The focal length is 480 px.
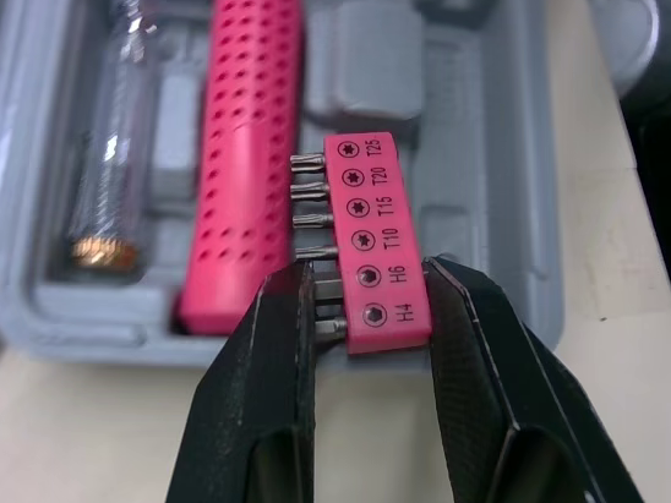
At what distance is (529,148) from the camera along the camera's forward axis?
113 millimetres

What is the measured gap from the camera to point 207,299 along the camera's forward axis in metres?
0.10

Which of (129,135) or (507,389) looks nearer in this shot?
(507,389)

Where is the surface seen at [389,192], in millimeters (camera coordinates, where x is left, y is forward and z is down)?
(-12, 104, -13)

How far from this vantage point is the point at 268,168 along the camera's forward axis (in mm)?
106

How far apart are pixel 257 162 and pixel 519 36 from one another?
0.240 ft

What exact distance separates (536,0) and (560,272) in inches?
2.78

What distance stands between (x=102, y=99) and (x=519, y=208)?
3.96 inches

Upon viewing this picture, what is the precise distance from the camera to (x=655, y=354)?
0.467ft

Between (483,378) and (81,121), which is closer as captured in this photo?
(483,378)

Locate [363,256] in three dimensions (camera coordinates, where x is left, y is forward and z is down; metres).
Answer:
(-0.005, 0.095, 0.001)

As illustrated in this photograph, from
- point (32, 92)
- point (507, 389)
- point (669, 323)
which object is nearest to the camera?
point (507, 389)

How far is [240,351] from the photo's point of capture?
0.07 metres

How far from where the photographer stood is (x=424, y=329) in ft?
0.28

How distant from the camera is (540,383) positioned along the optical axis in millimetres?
61

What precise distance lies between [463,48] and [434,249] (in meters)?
0.06

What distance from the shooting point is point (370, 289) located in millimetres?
91

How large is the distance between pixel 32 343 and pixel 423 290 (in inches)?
2.86

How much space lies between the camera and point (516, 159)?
116 millimetres

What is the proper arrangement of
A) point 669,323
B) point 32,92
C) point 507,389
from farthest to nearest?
point 669,323, point 32,92, point 507,389

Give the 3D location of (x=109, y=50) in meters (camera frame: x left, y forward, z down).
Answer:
(0.054, 0.116, -0.048)

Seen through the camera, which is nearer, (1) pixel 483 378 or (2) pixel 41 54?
(1) pixel 483 378
